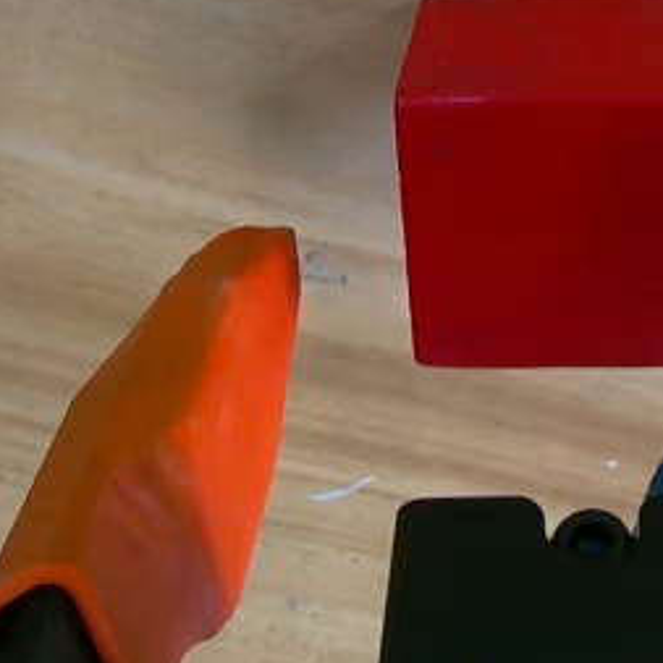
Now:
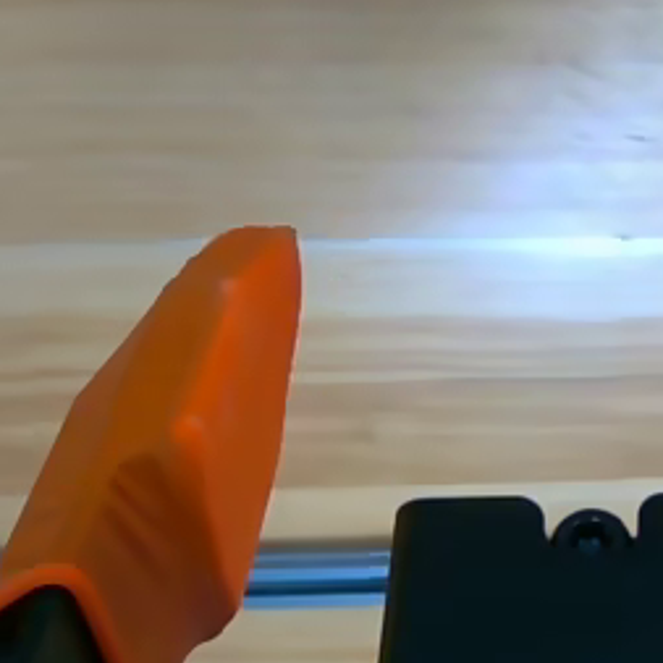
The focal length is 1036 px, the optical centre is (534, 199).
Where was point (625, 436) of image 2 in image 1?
out of view
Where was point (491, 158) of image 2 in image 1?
out of view
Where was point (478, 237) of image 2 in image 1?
out of view
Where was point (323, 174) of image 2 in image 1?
out of view
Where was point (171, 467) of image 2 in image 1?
on the gripper
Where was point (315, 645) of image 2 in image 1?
out of view
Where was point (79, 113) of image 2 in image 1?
out of view
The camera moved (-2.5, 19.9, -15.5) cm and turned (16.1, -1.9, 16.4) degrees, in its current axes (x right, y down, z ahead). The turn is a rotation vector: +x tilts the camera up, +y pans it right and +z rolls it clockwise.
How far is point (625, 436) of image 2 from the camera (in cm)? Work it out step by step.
Match in image 1: out of view, so can't triangulate
Estimated depth ≈ 37.4 cm
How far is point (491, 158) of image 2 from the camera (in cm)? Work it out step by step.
Match in image 1: out of view, so can't triangulate
Estimated depth ≈ 34.7 cm
